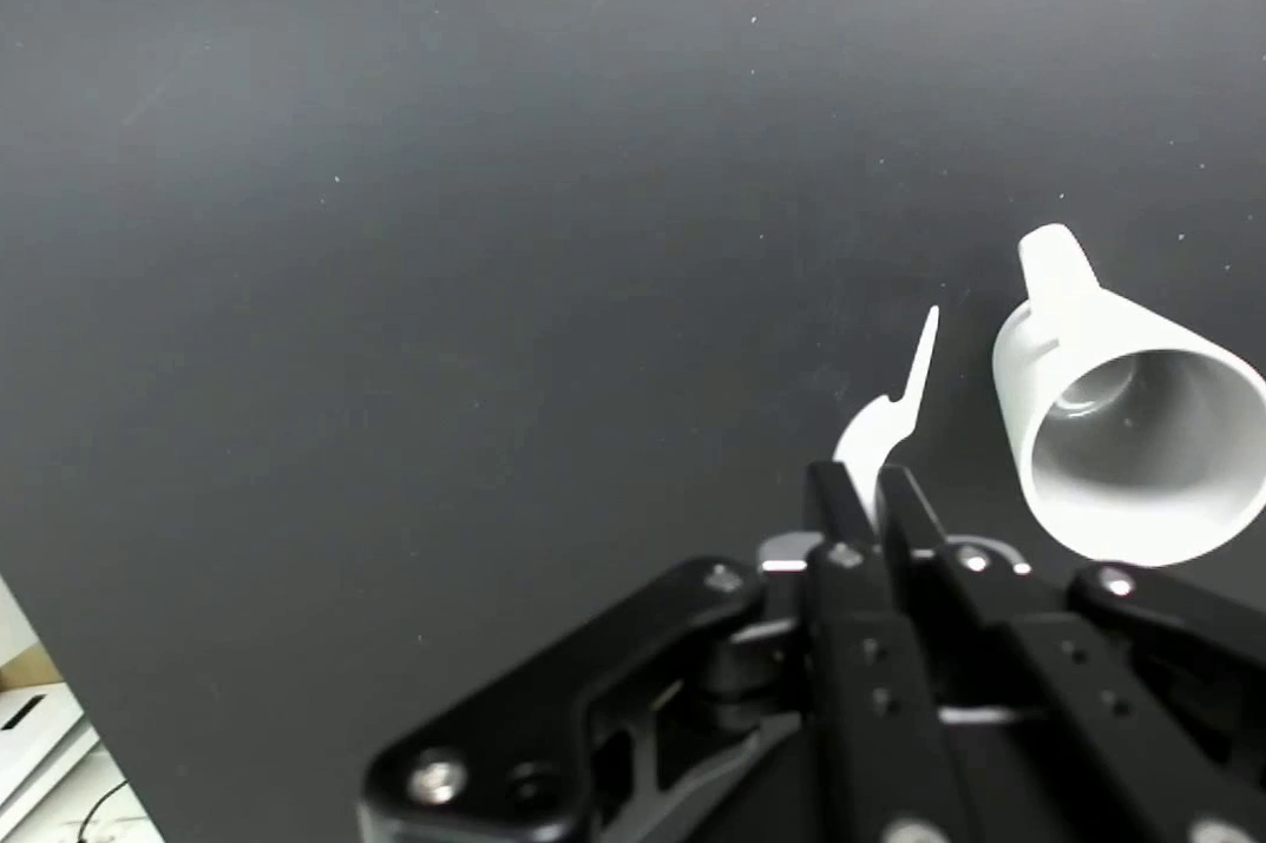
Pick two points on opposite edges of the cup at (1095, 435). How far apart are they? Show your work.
True span ≈ 8.0 cm
Opposite edges: (1035, 517), (1178, 325)
Apparent span = √((1178 - 1035)² + (517 - 325)²) = 239 px
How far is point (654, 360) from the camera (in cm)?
45.6
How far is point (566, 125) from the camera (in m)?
0.42
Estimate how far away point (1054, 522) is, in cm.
31.4
